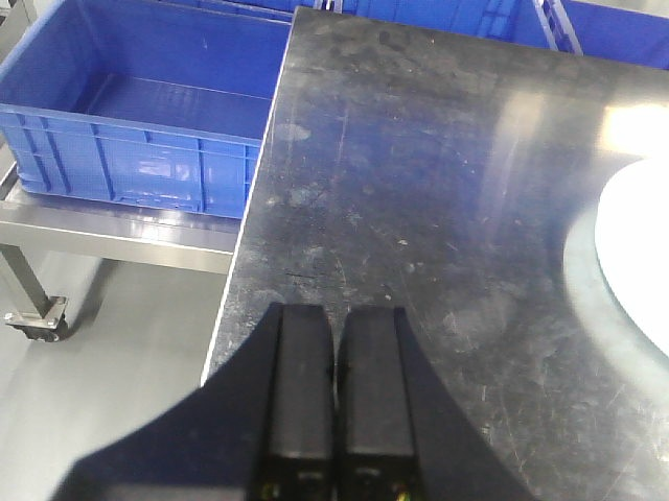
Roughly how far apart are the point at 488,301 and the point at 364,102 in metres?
0.18

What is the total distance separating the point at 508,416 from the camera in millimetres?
240

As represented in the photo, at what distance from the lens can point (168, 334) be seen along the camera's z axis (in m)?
1.14

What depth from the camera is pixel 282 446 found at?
7.8 cm

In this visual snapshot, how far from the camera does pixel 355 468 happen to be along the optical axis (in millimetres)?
77

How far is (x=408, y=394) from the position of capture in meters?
0.09

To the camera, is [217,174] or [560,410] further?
[217,174]

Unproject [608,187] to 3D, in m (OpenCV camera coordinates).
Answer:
(0.173, -0.024, 0.324)

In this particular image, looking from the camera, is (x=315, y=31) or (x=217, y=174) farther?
(x=217, y=174)

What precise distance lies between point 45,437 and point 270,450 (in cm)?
108.0

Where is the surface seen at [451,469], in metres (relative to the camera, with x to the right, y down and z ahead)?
(0.017, 0.032, 0.070)

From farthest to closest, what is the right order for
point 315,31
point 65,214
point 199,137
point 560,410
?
point 65,214 > point 199,137 > point 315,31 > point 560,410

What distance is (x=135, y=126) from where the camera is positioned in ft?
2.21

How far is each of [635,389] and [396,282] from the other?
4.93 inches

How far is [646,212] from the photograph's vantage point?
34.8 centimetres

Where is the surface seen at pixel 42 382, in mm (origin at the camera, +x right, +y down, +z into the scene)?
(-556, 307, 1036)

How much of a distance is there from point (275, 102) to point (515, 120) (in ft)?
0.59

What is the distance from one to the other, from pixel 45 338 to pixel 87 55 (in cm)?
56.7

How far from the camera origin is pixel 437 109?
1.284 feet

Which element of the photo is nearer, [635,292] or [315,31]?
[635,292]

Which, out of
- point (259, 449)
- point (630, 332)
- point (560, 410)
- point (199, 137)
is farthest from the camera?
point (199, 137)

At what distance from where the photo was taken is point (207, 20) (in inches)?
35.48
